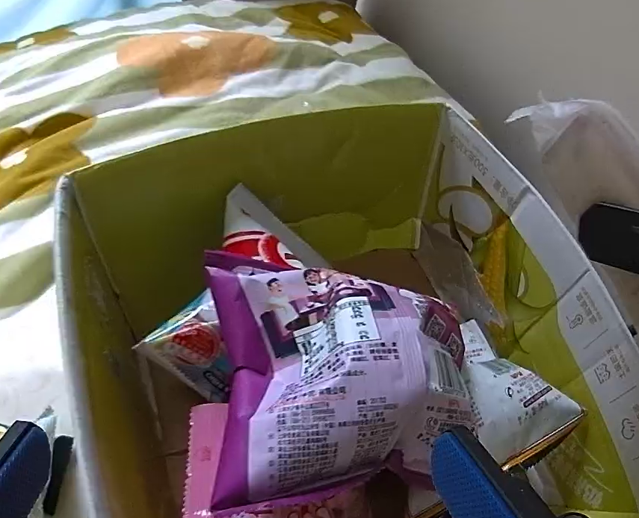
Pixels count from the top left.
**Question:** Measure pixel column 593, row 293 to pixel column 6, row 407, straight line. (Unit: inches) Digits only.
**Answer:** 15.6

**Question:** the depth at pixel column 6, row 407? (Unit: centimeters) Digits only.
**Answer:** 26.6

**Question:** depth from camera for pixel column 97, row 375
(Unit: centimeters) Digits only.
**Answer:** 18.6

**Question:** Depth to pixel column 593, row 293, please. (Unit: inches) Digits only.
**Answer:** 9.2

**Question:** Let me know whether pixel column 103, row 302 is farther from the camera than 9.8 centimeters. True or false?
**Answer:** True

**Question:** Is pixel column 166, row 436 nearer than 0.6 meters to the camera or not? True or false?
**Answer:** True

